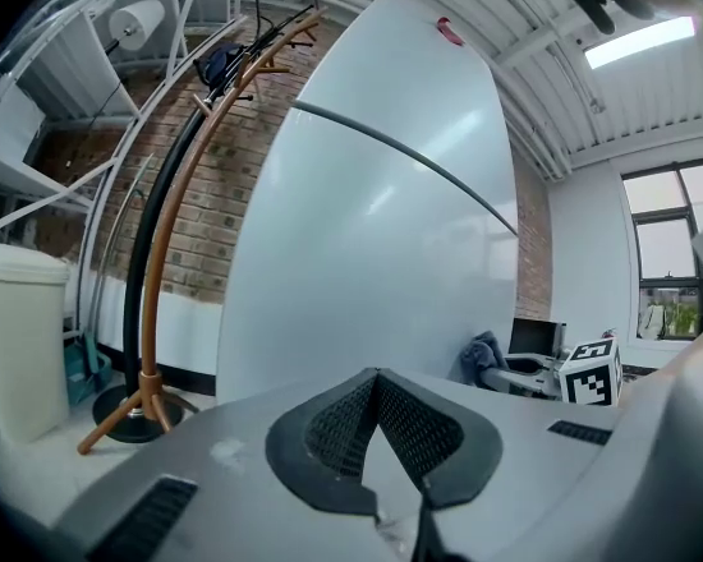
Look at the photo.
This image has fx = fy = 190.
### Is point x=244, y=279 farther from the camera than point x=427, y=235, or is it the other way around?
point x=427, y=235

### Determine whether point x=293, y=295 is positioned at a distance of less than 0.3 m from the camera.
yes

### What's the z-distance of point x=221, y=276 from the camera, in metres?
0.676 m

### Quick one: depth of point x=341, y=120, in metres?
0.191 m

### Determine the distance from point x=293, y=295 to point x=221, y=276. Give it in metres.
0.662 m

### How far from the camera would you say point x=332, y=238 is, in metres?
0.192 m

